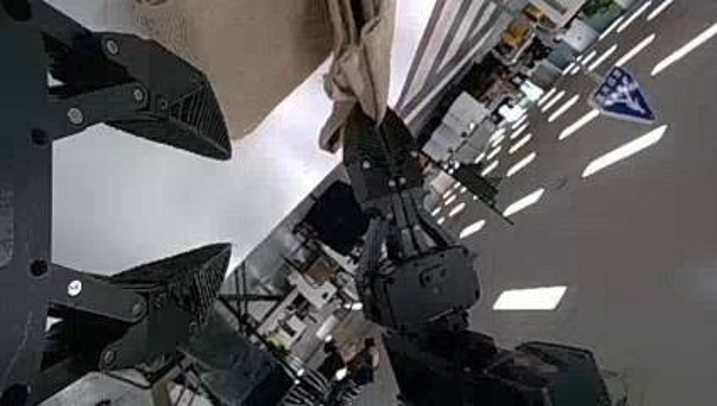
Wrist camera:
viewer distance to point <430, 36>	3.788 metres
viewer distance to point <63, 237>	0.277 metres
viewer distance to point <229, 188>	0.463 metres
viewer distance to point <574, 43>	9.874 metres
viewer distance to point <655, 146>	4.147 metres
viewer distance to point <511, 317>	4.193 metres
